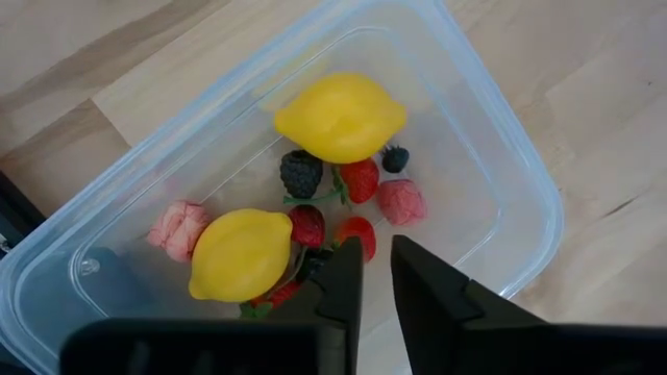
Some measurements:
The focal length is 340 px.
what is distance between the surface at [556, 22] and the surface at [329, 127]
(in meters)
0.166 meters
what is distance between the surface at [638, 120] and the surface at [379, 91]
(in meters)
0.198 meters
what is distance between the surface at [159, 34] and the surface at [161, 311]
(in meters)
0.146 meters
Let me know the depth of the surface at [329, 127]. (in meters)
0.156 meters
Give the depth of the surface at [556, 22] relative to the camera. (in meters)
0.206 meters
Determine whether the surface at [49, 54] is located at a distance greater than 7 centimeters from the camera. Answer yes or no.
yes
